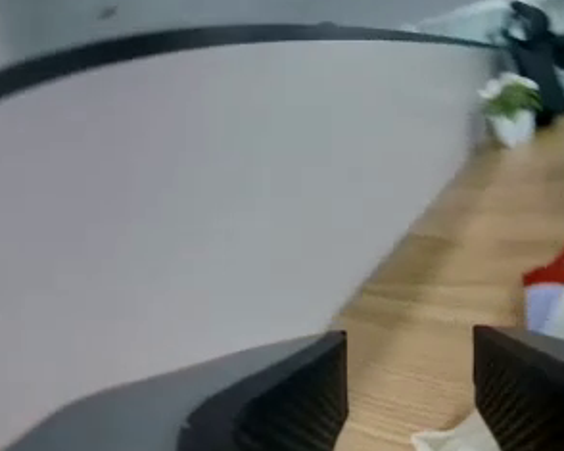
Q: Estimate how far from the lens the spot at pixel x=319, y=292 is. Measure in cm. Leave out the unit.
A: 24.4
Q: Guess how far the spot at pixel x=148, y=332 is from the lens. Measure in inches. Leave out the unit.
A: 6.5
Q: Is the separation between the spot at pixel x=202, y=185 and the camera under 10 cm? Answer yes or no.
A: No.
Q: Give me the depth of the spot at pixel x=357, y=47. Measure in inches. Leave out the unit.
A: 10.1
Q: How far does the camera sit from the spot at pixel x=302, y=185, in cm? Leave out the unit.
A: 22.9
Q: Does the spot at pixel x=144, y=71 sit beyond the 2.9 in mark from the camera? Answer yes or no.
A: Yes.
